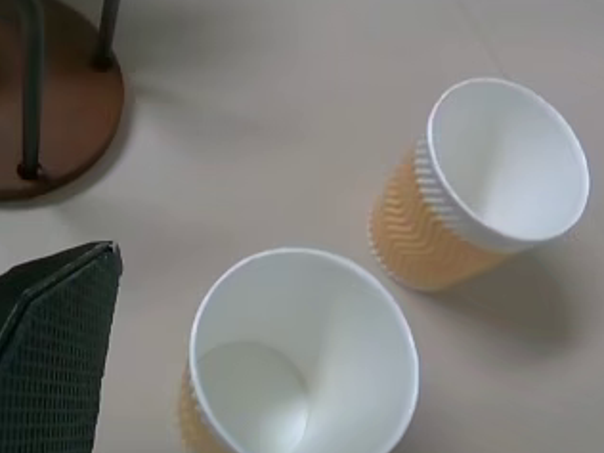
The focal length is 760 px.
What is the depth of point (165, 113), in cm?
34.7
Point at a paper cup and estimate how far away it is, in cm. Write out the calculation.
Pixel: (496, 180)
Edge pixels: (368, 226), (573, 130)
Span in pixels = √((573 − 368)² + (226 − 130)²) = 226 px
Actual span ≈ 10.2 cm
Depth = focal length × actual span ÷ span in pixels = 760 × 10.2 ÷ 226 = 34.3 cm
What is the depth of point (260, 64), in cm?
37.8
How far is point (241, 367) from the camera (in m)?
0.309
